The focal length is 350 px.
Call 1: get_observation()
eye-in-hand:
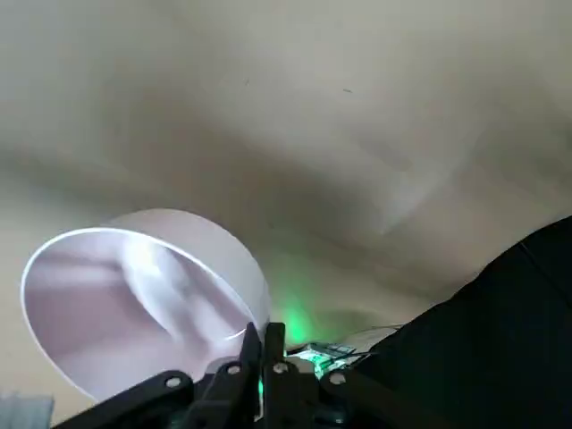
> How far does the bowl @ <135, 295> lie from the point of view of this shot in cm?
20.9
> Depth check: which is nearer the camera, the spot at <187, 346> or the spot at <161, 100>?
spot at <187, 346>
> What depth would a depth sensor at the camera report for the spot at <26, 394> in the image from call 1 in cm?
68.7
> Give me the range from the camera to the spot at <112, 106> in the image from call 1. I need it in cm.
32.4
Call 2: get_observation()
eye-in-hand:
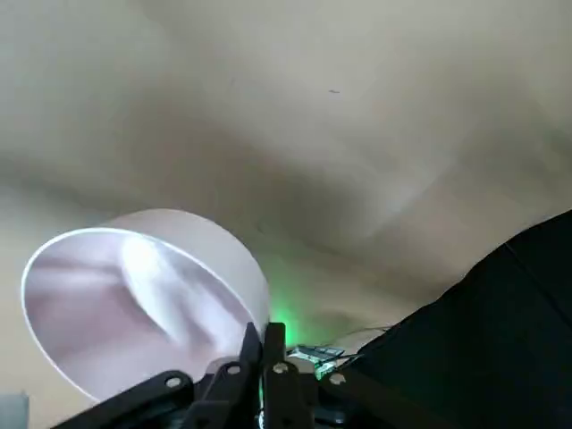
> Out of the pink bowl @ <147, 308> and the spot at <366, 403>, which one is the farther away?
pink bowl @ <147, 308>
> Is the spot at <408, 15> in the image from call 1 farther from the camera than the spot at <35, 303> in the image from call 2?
yes
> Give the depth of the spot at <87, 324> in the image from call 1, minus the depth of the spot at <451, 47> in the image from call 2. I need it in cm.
-16.6
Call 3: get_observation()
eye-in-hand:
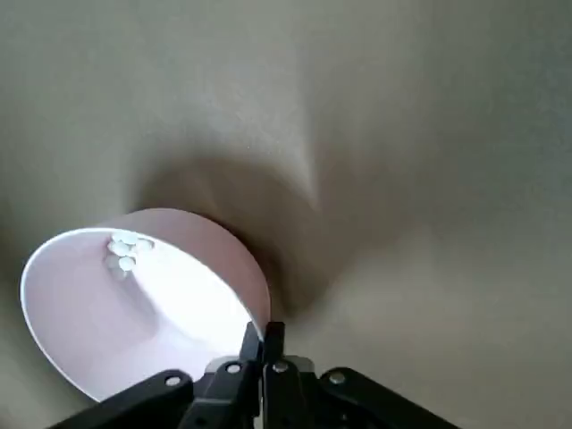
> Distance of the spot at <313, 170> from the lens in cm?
14.6
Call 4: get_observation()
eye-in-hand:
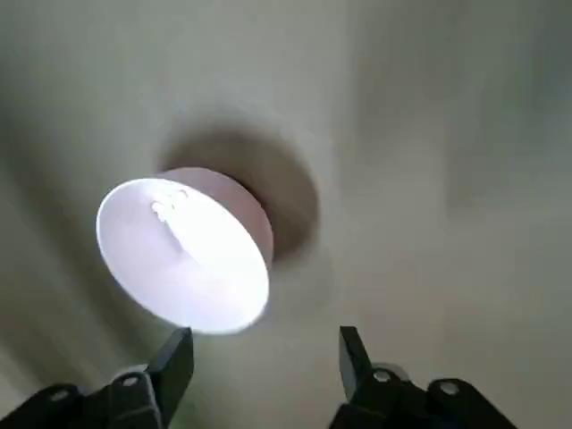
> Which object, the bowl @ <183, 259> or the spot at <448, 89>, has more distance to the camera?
bowl @ <183, 259>
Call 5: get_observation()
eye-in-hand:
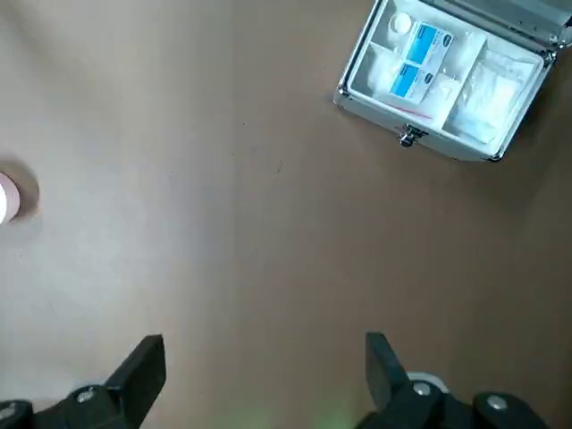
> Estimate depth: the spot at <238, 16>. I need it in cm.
57.2
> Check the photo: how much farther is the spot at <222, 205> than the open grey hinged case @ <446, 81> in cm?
14.2
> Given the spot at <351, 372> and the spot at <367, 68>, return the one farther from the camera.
spot at <351, 372>
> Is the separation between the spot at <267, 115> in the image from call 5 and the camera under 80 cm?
yes
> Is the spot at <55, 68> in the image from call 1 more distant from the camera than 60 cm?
no
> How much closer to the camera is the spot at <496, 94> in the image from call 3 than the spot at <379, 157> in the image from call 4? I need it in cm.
7.6
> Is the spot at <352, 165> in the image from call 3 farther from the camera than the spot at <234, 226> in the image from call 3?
no
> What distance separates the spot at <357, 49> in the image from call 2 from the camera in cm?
33.0
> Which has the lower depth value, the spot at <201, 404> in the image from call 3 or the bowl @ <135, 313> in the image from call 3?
spot at <201, 404> in the image from call 3
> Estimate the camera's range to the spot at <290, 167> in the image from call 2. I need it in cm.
41.4
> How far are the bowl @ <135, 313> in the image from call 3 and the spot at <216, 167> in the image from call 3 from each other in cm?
10.2
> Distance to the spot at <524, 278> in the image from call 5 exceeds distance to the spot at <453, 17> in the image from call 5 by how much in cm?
15.9
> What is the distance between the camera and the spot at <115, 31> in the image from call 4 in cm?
19.7
